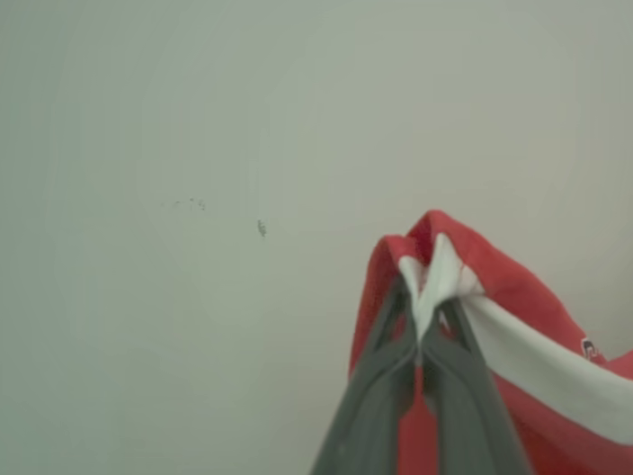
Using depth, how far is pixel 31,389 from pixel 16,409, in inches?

0.5 in

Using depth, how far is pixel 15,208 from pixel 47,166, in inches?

1.0 in

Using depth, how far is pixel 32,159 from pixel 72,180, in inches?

0.8 in

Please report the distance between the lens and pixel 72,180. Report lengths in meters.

0.256 m

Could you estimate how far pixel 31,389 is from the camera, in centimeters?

25.0 cm

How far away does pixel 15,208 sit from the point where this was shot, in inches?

9.3 in

